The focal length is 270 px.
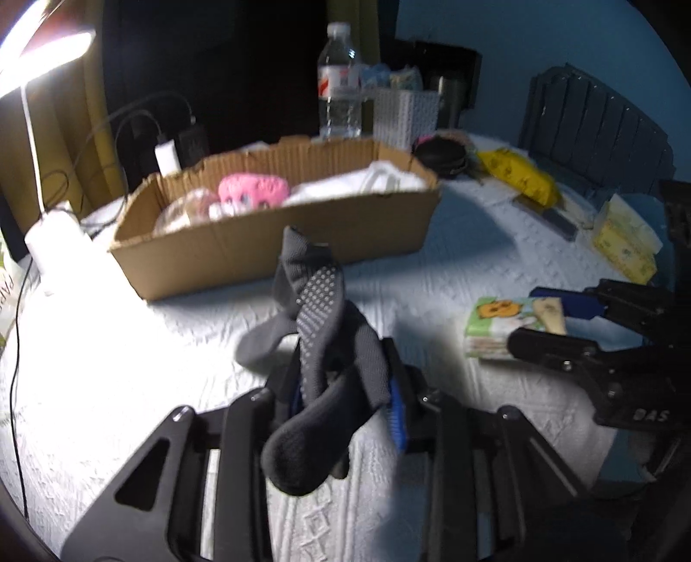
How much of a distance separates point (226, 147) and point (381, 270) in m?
0.737

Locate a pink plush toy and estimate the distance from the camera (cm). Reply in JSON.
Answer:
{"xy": [253, 190], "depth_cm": 22.7}

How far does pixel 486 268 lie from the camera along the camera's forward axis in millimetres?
220

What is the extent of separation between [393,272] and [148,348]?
0.204m

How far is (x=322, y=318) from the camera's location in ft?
0.378

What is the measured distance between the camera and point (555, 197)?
0.306 metres

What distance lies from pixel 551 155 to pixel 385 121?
185.3 cm

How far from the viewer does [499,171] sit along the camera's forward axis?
344mm

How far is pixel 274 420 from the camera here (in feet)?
0.239

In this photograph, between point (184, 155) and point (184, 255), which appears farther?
point (184, 155)

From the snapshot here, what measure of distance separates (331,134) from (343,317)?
334mm

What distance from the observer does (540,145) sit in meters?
1.366

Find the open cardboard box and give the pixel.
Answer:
(277, 242)

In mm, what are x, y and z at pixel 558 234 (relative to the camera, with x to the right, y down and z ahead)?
(290, -61, 267)

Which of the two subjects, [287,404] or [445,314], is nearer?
[287,404]

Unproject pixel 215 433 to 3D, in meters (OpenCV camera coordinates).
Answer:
(-0.040, 0.048, 0.064)

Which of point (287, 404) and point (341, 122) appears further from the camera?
point (341, 122)

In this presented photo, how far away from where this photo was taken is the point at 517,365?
152mm

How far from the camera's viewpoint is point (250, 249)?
6.86 inches
